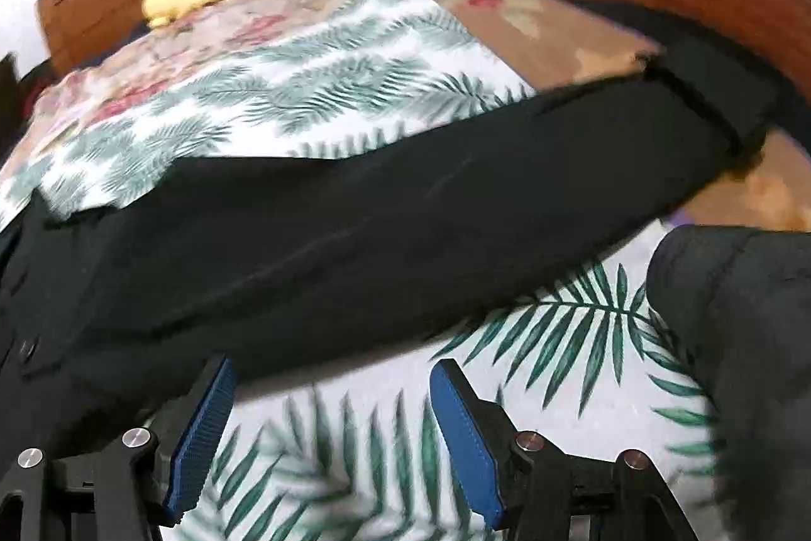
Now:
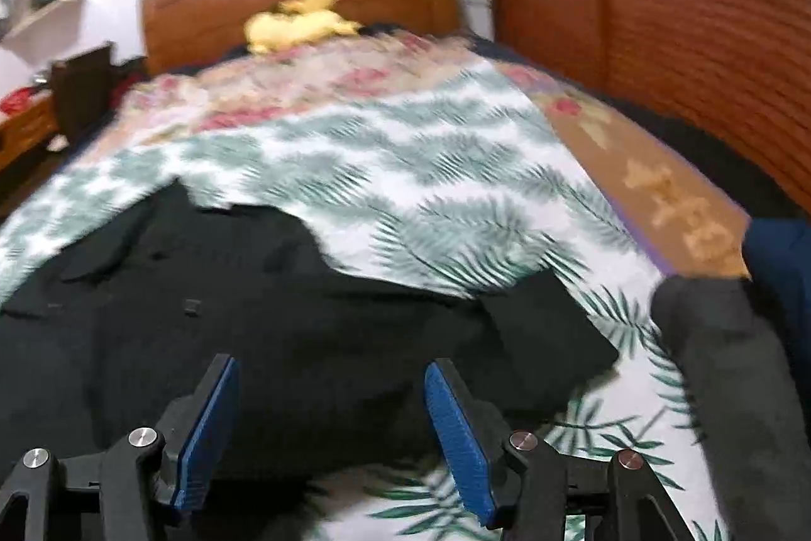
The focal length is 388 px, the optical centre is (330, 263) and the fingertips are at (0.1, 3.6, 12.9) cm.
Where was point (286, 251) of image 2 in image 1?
[125, 245]
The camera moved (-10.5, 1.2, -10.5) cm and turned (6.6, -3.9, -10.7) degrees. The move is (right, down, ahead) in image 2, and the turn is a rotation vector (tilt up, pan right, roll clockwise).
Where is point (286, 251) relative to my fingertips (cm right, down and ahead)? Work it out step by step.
In image 1: (125, 245)
Lens distortion: too large to triangulate
Estimated depth ≈ 36.8 cm
Right of the camera = (x - centre x) * depth / focal length = (286 - 330) * 36.8 / 388 = -4.2 cm
Down from the camera = (y - centre y) * depth / focal length = (251 - 263) * 36.8 / 388 = -1.1 cm
From the fingertips = (right, down, depth) - fingertips = (-4.2, -1.1, 36.8) - (0.1, 3.6, 12.9) = (-4.3, -4.7, 23.9) cm
Between the fingers? no
